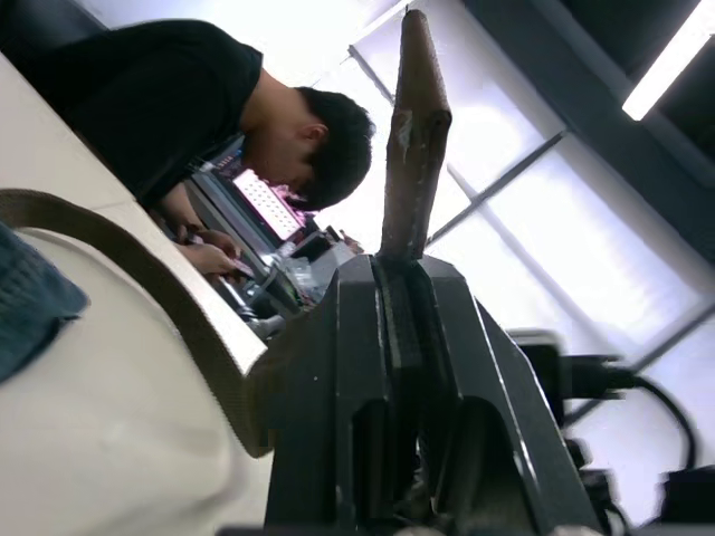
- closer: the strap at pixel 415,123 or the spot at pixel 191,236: The strap at pixel 415,123
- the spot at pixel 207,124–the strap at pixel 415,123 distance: 84.1 cm
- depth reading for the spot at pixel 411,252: 8.4 cm
